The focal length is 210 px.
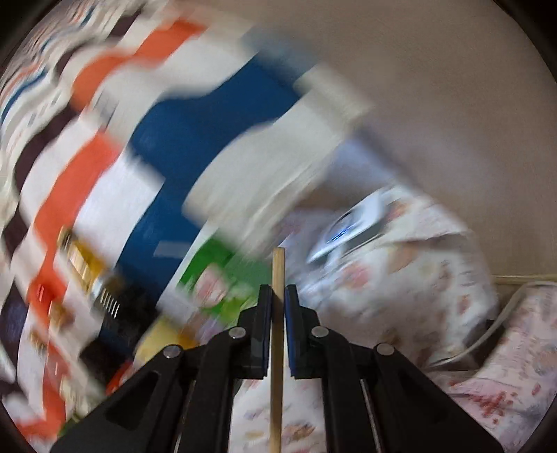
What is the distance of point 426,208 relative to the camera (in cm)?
17.4

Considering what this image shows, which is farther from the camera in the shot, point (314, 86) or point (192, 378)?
point (314, 86)

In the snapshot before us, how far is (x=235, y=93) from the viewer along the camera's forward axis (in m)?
0.15

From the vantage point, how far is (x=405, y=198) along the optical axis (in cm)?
18.7

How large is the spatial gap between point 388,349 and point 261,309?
0.06 m

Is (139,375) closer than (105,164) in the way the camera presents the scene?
Yes

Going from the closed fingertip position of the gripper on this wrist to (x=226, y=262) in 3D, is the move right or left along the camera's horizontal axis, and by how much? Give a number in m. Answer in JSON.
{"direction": "left", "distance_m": 0.040}

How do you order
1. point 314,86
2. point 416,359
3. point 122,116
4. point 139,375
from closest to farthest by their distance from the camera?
point 139,375, point 122,116, point 314,86, point 416,359

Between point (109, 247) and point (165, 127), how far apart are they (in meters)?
0.15

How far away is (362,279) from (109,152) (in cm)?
30.1

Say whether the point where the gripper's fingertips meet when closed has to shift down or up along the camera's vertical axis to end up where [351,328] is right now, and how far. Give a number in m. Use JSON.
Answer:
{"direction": "down", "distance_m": 0.047}

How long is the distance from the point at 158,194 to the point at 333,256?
0.19 m

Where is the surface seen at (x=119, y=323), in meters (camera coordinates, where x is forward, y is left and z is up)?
(0.146, 0.146, -0.082)

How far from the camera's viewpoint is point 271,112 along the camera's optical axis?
15.2cm

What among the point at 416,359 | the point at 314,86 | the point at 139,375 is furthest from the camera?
the point at 416,359

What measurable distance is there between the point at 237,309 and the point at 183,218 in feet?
0.35

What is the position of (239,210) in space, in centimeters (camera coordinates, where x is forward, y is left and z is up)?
(12.4, 2.2, 1.5)

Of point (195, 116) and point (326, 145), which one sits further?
point (326, 145)

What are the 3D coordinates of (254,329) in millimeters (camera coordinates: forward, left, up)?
(81, 9, -38)

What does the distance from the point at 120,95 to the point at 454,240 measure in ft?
1.05

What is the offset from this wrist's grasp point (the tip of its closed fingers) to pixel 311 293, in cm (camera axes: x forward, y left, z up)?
(7.0, -3.2, -2.0)

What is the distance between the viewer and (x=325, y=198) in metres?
0.27

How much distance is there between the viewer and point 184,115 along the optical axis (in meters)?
0.13

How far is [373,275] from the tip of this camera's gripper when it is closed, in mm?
92

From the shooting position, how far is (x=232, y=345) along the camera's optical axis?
0.229 feet

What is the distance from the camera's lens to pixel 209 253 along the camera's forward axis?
0.533 ft

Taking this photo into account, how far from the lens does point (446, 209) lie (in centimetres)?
16.2
